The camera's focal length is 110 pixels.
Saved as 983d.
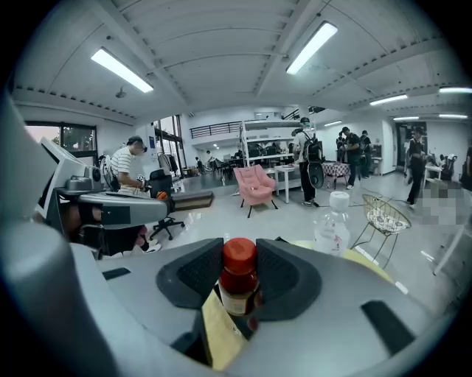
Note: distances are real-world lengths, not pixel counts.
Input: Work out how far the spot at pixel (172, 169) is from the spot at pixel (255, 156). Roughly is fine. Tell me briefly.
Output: Around 3.9 meters.
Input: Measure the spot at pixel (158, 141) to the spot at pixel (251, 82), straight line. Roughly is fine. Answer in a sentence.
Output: I'd say 4.8 meters.
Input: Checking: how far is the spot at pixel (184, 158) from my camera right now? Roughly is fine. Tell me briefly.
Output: 5.9 meters.
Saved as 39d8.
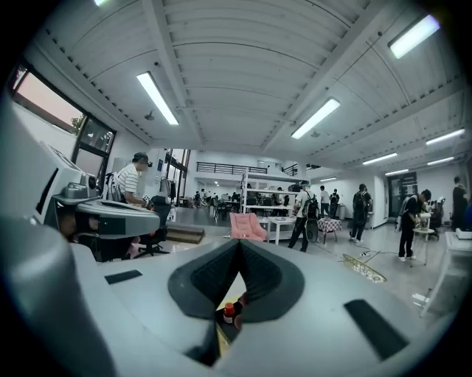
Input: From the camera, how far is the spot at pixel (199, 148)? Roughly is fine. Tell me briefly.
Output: About 3.4 meters from the camera.
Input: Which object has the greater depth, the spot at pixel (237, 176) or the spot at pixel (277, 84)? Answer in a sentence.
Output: The spot at pixel (237, 176) is more distant.
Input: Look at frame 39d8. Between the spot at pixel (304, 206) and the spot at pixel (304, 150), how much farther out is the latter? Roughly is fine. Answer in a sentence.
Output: It's 1.3 meters deeper.
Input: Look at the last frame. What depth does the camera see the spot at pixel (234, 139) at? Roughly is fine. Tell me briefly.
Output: Close to 3.2 meters.
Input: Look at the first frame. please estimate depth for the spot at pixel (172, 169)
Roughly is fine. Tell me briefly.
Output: Close to 4.5 meters.
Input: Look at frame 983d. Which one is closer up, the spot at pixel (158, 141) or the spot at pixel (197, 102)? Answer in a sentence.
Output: The spot at pixel (197, 102) is nearer the lens.
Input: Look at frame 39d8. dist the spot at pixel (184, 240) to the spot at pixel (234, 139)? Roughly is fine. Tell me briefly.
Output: Roughly 3.1 meters.
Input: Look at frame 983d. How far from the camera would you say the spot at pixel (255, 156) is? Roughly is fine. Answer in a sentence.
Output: The depth is 2.6 meters.
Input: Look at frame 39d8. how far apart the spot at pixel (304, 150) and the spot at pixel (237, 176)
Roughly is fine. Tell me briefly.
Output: Close to 2.9 meters.
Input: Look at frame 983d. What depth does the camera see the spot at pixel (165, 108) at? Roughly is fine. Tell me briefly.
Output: Roughly 2.6 meters from the viewpoint.
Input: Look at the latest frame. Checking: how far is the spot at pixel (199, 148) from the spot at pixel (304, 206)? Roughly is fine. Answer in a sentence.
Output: I'd say 3.3 meters.
